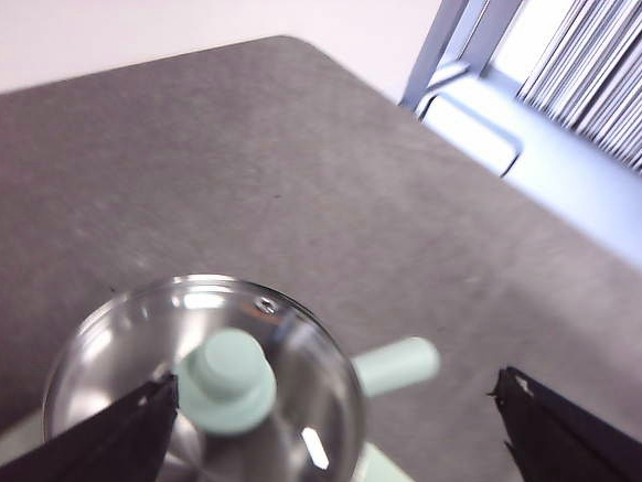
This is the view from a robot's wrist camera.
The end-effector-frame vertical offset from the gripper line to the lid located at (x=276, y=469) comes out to 4.3 inches down.
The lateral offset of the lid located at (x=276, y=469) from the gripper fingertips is 1.3 inches to the left.
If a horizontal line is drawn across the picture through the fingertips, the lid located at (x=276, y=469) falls below it.
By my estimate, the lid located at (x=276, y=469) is 9.7 inches from the camera.
